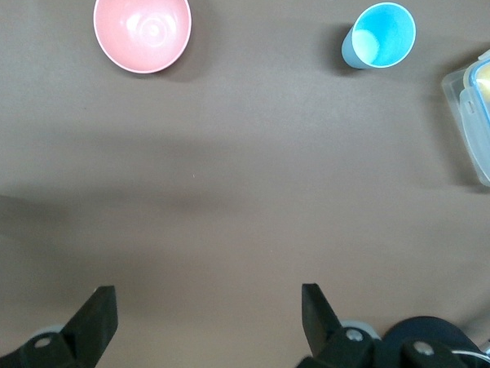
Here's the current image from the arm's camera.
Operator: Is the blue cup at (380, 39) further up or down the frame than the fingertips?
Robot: In the frame, the blue cup at (380, 39) appears further up.
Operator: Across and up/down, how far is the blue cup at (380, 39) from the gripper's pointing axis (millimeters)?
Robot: Move 227mm right and 217mm up.
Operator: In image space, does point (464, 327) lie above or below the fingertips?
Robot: Point (464, 327) appears below the fingertips in the photo.
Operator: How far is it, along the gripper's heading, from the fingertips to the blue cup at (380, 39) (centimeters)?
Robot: The blue cup at (380, 39): 30.9cm.
